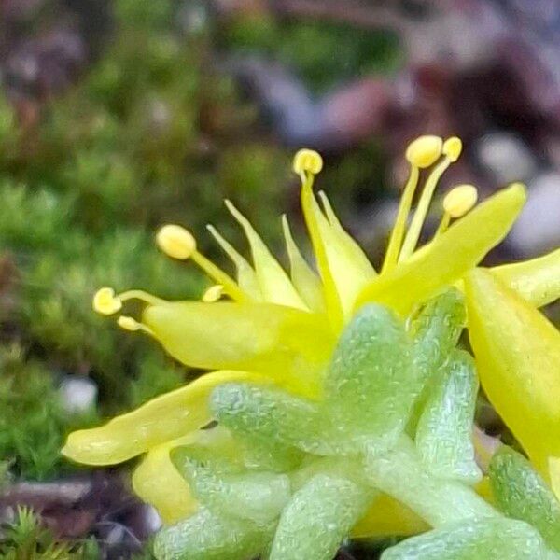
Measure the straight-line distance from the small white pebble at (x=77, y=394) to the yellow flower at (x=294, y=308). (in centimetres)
1.4 centimetres.
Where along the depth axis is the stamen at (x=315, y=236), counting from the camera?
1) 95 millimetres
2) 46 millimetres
2) 46 millimetres
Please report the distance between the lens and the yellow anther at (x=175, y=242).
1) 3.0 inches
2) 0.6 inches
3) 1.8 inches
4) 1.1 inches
3) 1.8 inches
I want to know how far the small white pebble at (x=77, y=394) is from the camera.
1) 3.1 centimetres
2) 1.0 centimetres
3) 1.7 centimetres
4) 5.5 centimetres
4) 5.5 centimetres
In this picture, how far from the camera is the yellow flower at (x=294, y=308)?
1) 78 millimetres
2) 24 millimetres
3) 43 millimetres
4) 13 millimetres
3) 43 millimetres
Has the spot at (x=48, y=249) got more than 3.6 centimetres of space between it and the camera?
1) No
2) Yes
2) Yes
